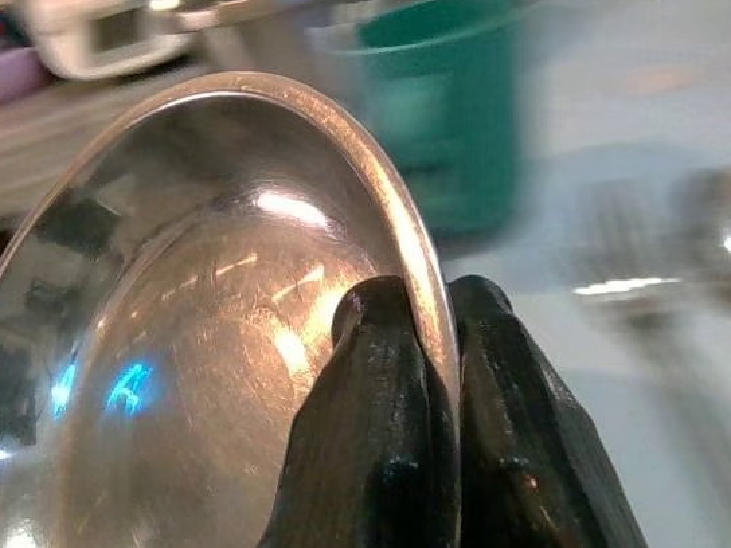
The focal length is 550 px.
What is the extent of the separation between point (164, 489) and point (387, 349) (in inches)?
4.01

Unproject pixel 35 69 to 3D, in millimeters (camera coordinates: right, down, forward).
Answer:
(-556, -346, 923)

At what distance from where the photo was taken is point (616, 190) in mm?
259

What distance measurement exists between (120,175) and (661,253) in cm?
19.5

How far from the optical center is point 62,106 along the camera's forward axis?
77.6 cm

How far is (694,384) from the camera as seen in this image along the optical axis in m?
0.167

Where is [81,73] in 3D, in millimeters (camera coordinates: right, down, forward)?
(-417, -295, 804)

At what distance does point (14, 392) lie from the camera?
16.7cm

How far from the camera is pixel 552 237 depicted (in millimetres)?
241

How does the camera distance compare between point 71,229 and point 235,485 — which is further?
point 71,229

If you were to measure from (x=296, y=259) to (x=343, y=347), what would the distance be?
0.219 feet

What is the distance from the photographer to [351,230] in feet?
0.418

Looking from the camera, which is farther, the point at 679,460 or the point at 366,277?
the point at 679,460

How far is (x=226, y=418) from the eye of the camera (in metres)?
0.136

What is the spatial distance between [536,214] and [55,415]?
21.2 cm

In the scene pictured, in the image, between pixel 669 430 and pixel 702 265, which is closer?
pixel 669 430

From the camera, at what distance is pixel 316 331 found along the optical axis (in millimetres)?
127

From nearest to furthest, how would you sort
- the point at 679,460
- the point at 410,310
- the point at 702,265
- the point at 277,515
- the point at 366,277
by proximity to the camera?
1. the point at 277,515
2. the point at 410,310
3. the point at 366,277
4. the point at 679,460
5. the point at 702,265

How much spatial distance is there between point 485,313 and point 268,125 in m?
0.072

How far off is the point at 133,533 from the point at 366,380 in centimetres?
11.5

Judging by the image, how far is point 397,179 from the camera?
8.9cm

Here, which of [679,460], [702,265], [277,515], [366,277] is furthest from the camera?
[702,265]

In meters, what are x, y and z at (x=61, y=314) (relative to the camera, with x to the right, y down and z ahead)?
(-0.095, 0.013, 0.171)
